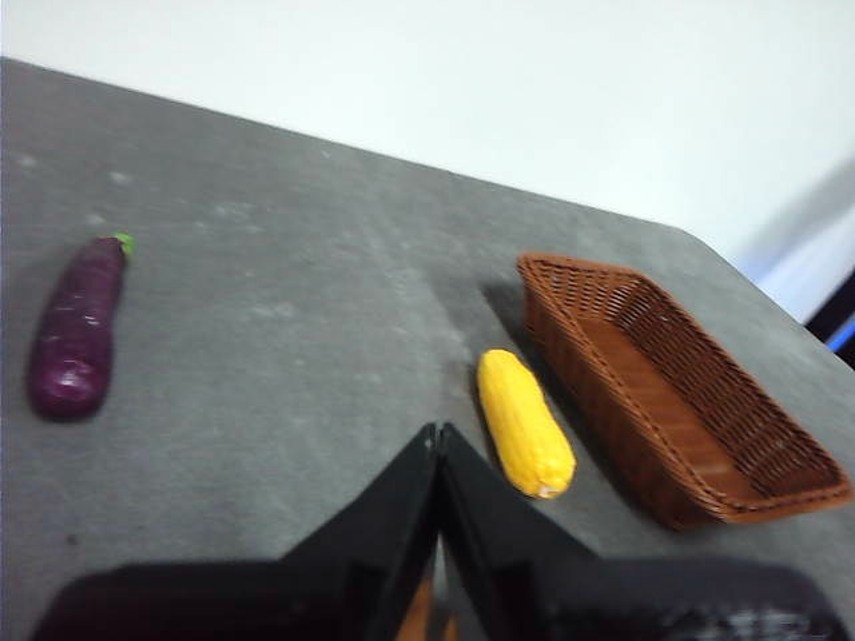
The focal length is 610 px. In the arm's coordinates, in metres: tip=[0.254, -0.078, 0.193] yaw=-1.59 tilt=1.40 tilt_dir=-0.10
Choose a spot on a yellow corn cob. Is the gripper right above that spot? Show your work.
Yellow corn cob: pixel (536, 454)
Spot straight below the gripper: below the picture
Error right in the picture ≈ 0.127 m
Error up in the picture ≈ 0.184 m
Picture right, in the arm's axes = (cos(yaw), sin(yaw)) = (cos(-1.59), sin(-1.59)) = (-0.019, -1.000)
Picture up, in the arm's axes = (-sin(yaw), cos(yaw)) = (1.000, -0.019)
Move = error right × picture right + error up × picture up = 0.127 × (-0.019, -1.000) + 0.184 × (1.000, -0.019) = (0.182, -0.130) m
Target = tip + move = (0.254, -0.078) + (0.182, -0.130) = (0.436, -0.208) m
Length of the move = √(0.182² + (-0.130)²) = 0.224 m
Lined up (within 0.02 m)? 0.224 ≥ 0.02, so no
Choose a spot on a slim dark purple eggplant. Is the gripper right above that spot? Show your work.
Slim dark purple eggplant: pixel (72, 347)
Spot straight below the gripper: below the picture
Error right in the picture ≈ -0.135 m
Error up in the picture ≈ 0.149 m
Picture right, in the arm's axes = (cos(yaw), sin(yaw)) = (cos(-1.59), sin(-1.59)) = (-0.019, -1.000)
Picture up, in the arm's axes = (-sin(yaw), cos(yaw)) = (1.000, -0.019)
Move = error right × picture right + error up × picture up = -0.135 × (-0.019, -1.000) + 0.149 × (1.000, -0.019) = (0.152, 0.132) m
Target = tip + move = (0.254, -0.078) + (0.152, 0.132) = (0.406, 0.054) m
Length of the move = √(0.152² + 0.132²) = 0.201 m
Lined up (within 0.02 m)? 0.201 ≥ 0.02, so no
